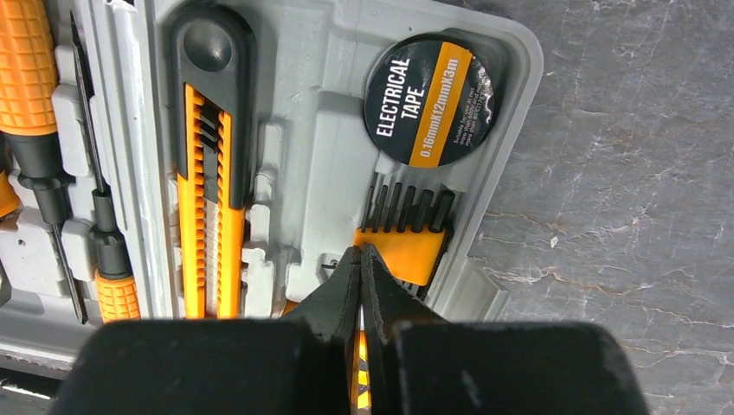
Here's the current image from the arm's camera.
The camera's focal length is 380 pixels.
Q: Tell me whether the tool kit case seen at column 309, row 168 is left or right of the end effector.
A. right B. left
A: B
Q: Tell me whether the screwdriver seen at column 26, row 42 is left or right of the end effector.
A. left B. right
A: A
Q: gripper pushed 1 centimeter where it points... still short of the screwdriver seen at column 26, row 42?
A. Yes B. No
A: A
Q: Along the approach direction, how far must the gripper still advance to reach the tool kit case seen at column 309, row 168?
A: 1.6 centimeters
